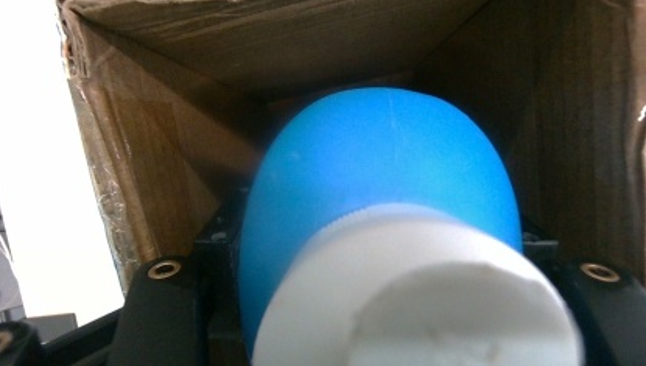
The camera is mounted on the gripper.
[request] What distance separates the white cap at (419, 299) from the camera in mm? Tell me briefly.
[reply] The white cap at (419, 299) sits about 52 mm away.
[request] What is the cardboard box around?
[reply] The cardboard box is around the blue object with the white top.
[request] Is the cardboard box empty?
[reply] No, there is something in the box.
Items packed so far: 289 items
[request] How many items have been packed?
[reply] 289 items
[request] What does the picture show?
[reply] A close-up view of a blue bottle-like object with a white top, between black gripper parts, with a cardboard box around it.
